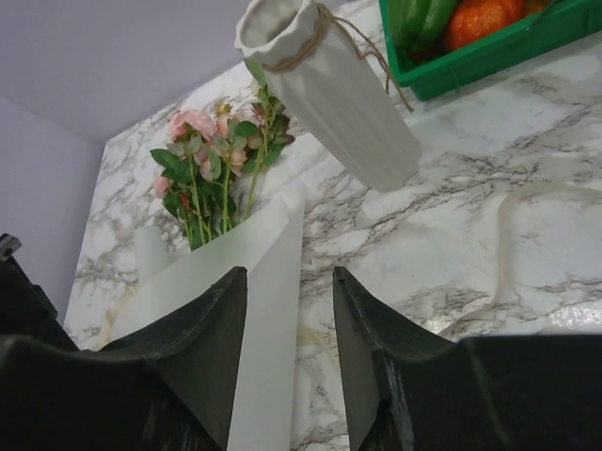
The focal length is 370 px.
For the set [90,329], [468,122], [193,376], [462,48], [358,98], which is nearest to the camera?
[193,376]

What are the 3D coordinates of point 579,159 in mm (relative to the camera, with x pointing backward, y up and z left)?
(-340, 64, -258)

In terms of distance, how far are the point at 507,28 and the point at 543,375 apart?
0.426 m

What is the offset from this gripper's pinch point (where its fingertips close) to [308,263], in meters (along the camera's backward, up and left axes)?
(-0.323, -0.026, -0.012)

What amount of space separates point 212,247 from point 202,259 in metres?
0.025

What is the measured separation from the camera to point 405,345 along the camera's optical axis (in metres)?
0.072

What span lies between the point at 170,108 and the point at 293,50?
62.8 cm

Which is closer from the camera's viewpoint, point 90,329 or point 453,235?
point 453,235

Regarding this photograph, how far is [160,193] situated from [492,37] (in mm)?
525

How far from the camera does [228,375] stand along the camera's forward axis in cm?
10.6

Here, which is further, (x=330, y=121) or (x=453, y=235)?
(x=453, y=235)

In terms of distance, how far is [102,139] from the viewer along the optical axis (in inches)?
37.10

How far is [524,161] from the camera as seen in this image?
367mm

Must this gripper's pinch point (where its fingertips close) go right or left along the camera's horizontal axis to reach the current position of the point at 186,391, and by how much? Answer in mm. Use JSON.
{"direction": "left", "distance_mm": 16}

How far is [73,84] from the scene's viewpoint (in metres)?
0.768

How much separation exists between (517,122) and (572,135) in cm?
5.2

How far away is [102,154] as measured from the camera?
0.959 metres

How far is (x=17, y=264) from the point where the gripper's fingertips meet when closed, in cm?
20.8

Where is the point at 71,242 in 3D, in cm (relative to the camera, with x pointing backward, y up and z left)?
(-84.9, -3.6, 53.7)

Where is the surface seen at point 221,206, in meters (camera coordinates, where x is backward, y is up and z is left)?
(-0.564, 0.032, 0.125)

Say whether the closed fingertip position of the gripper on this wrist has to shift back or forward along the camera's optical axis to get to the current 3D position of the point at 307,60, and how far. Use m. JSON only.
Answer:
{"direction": "forward", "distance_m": 0.125}

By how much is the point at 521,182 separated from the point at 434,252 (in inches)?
4.27

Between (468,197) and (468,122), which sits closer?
(468,197)

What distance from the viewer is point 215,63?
72.7 centimetres

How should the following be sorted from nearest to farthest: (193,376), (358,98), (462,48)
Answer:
(193,376) < (358,98) < (462,48)

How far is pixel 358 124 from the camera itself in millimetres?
335

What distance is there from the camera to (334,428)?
0.385 metres
